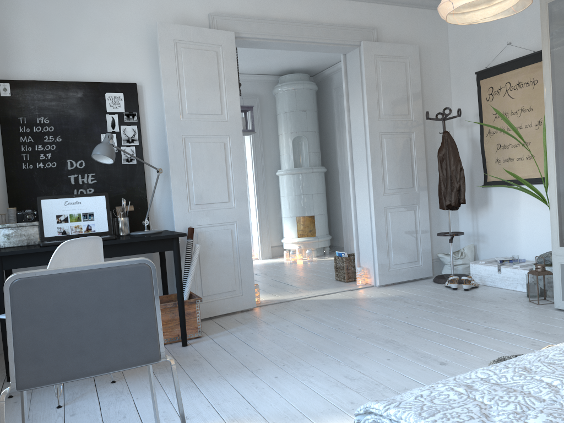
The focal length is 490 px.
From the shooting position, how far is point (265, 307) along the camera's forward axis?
424cm

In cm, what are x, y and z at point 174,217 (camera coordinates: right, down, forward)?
(-83, -2, 378)

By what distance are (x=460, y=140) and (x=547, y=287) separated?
1.99m

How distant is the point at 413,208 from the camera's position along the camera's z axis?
4.88 m

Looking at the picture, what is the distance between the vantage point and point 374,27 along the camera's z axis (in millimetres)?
4697

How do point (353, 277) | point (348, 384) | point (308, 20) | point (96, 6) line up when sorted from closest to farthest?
point (348, 384) → point (96, 6) → point (308, 20) → point (353, 277)

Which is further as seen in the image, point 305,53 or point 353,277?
point 305,53

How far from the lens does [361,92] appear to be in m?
4.70

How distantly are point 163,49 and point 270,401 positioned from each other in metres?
2.73

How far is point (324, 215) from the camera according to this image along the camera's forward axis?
735 centimetres

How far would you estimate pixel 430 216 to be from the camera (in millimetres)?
5070

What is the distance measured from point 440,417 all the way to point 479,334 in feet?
8.34

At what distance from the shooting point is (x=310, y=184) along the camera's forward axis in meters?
7.19

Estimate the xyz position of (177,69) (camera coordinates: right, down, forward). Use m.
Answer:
(-0.82, -1.18, 3.80)

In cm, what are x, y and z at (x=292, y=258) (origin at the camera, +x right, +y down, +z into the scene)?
(14, 54, 692)

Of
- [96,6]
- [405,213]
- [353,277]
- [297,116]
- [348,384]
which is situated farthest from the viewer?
[297,116]

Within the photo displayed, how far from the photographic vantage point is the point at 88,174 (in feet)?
11.9

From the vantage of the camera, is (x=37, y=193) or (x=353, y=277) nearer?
(x=37, y=193)

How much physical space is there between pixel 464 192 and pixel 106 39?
3.35 meters

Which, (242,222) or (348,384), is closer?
(348,384)

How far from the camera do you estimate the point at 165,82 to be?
3.74 m

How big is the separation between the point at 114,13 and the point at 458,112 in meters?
3.18

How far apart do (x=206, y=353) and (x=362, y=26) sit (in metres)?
3.33
